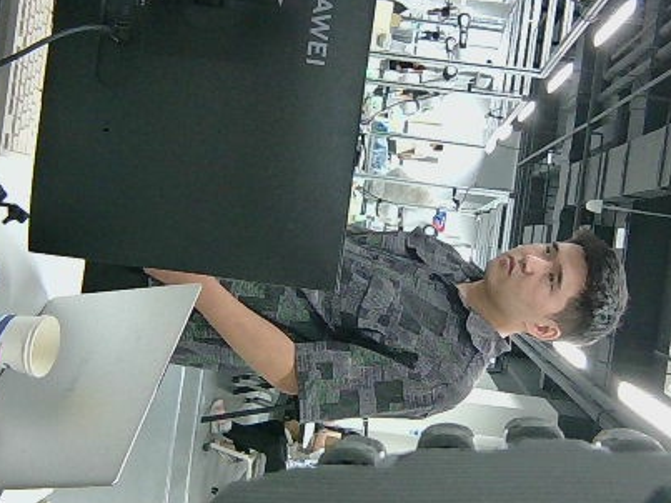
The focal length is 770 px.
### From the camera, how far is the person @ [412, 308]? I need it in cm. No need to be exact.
121 centimeters

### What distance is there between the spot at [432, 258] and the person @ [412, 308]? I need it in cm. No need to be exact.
14 centimeters

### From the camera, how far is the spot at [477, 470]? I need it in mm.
98 millimeters

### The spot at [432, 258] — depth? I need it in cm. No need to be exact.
131 centimeters

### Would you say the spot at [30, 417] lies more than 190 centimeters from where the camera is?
nope

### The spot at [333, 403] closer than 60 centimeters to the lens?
nope

